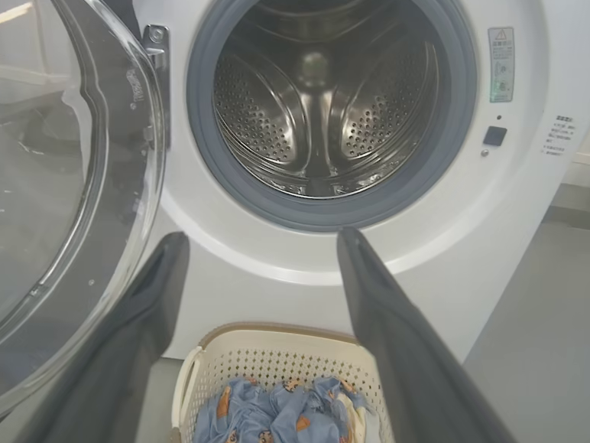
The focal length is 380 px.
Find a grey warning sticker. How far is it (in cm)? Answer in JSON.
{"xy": [499, 34], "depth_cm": 38.5}
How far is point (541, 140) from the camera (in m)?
0.41
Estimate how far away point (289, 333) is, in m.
0.55
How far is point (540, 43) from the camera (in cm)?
37.9
